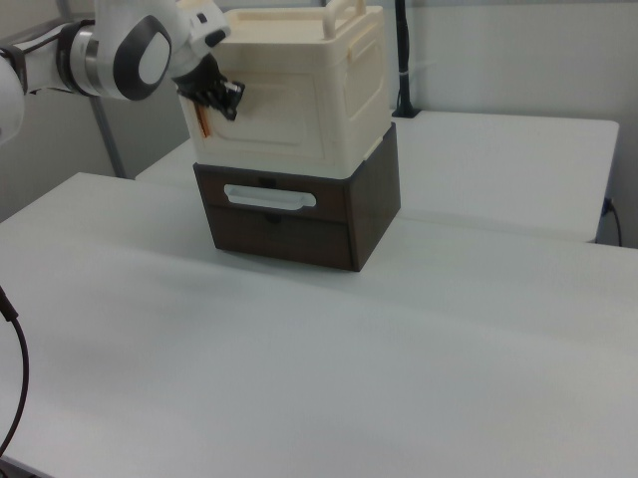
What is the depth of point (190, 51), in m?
0.90
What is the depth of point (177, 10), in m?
0.86
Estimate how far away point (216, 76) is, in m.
0.98
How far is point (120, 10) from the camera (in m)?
0.78
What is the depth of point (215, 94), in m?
1.01
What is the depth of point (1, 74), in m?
0.62
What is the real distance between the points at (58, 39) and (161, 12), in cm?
14.4
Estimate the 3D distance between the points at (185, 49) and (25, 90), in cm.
28.7
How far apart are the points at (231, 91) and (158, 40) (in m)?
0.21
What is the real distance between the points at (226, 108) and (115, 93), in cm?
27.1
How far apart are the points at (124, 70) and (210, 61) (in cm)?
19.8
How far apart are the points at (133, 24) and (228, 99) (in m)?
0.28
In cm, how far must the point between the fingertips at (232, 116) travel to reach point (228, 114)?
2.6
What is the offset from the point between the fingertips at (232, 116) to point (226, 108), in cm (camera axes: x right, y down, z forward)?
-0.3, -0.4, -4.9
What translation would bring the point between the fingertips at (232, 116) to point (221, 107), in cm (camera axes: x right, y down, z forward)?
-1.2, -0.5, -5.1
